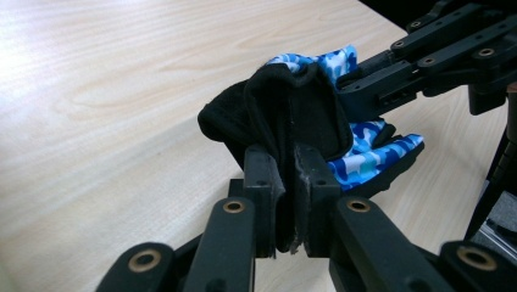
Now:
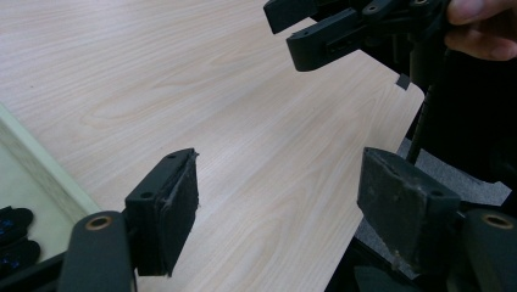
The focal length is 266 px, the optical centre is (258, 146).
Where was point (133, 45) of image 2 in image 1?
[143, 17]
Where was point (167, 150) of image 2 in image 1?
[168, 156]
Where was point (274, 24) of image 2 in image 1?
moved
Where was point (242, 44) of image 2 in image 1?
[279, 26]
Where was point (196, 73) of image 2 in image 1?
[219, 56]
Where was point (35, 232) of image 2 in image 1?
out of view
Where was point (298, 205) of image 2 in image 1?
hidden
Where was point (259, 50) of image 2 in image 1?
[300, 35]
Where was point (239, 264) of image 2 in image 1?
out of view
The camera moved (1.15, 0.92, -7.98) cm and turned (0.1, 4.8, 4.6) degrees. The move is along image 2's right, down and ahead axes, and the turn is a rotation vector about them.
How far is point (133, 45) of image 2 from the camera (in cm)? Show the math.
In image 1: (143, 17)
Lens distortion: small
With the camera's turn undone = (143, 17) rotated by (-0.1, -4.8, -4.6) degrees = (105, 23)
Shift in x = 105 - 133 = -28 px
Pixels from centre = 105 - 258 = -153 px
Depth = (focal length · move right - pixels from centre · move ahead) / shift = (266 · 1.15 - (-153) · (-7.98)) / (-28) = (305.9 - 1220.94) / (-28) = -915.04 / (-28) = 32.7 cm
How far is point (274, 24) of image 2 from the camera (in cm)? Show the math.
In image 1: it moved, so can't triangulate
Depth ≈ 20.9 cm
